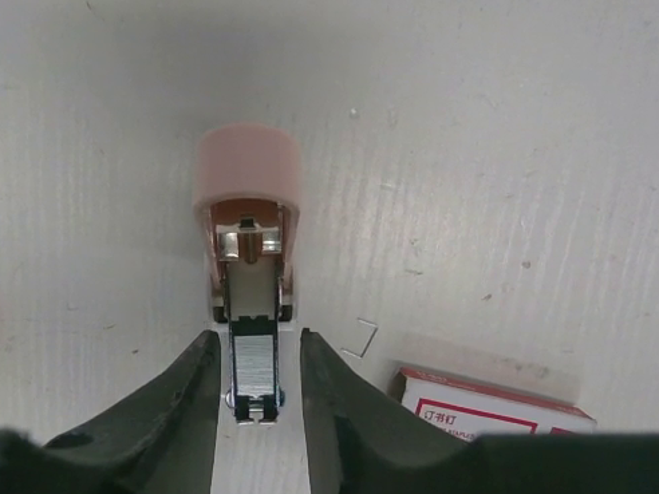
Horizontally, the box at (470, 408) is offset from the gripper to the right.
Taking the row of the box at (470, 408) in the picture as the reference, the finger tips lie above it.
